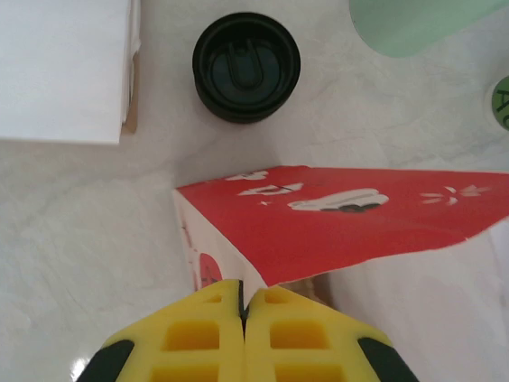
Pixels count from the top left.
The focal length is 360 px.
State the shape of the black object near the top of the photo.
The black object is round, like a shallow disc with a raised rim.

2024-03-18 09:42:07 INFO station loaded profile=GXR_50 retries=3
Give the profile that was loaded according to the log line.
The loaded profile was GXR_50.

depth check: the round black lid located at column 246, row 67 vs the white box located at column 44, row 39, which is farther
When the round black lid located at column 246, row 67 and the white box located at column 44, row 39 are compared by camera distance, the farther is the round black lid.

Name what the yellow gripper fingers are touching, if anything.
A red and white printed carton

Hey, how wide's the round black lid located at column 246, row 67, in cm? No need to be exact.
The real-world width of the round black lid located at column 246, row 67 is close to 9 centimetres.

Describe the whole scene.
A gripper with yellow fingers reaches in from the bottom towards a red and white printed carton on a pale, marbled surface. A round black lid lies beyond it, with a white box-like object at the upper left. Part of a pale green object shows at the upper right, and a green round item with a pale rim is cut off at the right edge.

